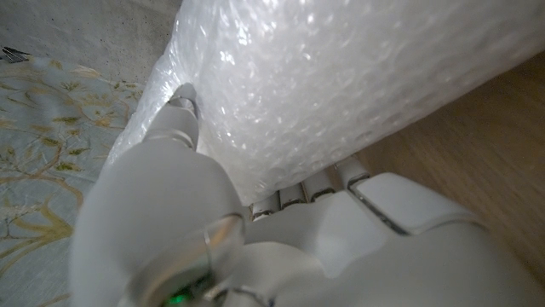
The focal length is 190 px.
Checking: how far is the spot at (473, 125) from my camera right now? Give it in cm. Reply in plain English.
In camera coordinates, the spot at (473, 125) has a depth of 11.8 cm.
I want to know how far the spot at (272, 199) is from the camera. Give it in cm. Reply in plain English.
The range from the camera to the spot at (272, 199) is 11.2 cm.
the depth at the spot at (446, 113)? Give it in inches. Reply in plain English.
From where the picture was taken, the spot at (446, 113) is about 5.3 in away.
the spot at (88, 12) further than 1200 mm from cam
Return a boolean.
false
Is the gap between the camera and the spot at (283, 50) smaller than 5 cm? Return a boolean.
false
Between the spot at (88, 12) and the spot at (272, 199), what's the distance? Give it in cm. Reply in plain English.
The spot at (88, 12) and the spot at (272, 199) sit about 103.4 cm from each other.
